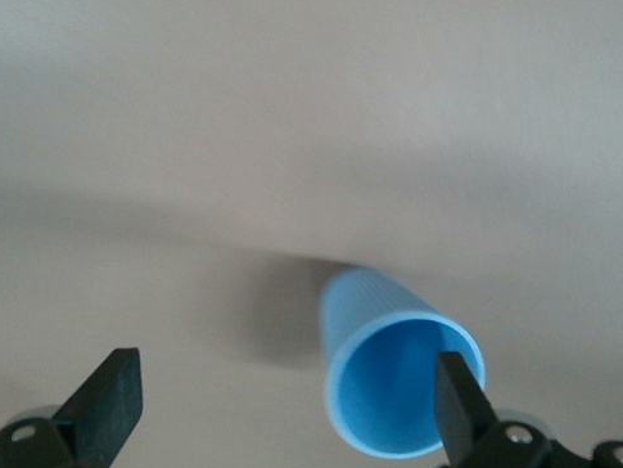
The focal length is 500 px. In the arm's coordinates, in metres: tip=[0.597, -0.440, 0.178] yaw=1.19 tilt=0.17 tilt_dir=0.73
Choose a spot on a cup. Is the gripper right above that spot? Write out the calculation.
Cup: pixel (393, 379)
Going straight down, the gripper lands at: (263, 245)
Offset right in the image ≈ 0.072 m
Offset up in the image ≈ -0.073 m
Image right, in the arm's axes = (cos(yaw), sin(yaw)) = (cos(1.19), sin(1.19)) = (0.372, 0.928)
Image up, in the arm's axes = (-sin(yaw), cos(yaw)) = (-0.928, 0.372)
Move = offset right × image right + offset up × image up = 0.072 × (0.372, 0.928) + (-0.073) × (-0.928, 0.372) = (0.095, 0.040) m
New position = tip + move = (0.597, -0.440) + (0.095, 0.040) = (0.692, -0.400) m
Distance to move = √(0.095² + 0.040²) = 0.103 m
Lined up (within 0.02 m)? 0.103 ≥ 0.02, so no
